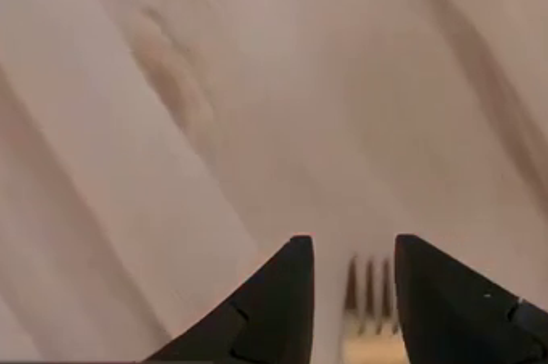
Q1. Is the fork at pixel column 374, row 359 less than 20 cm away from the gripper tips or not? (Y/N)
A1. Y

